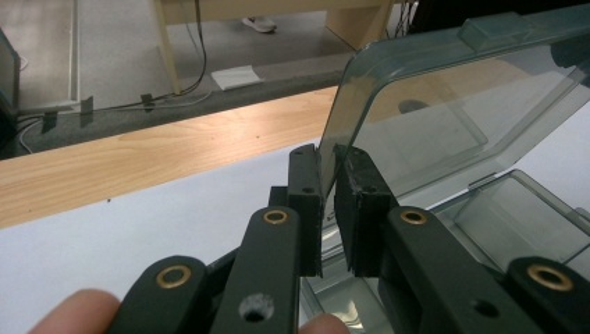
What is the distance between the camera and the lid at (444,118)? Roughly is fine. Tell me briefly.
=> I'd estimate 17 cm.
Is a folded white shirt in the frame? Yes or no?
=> No.
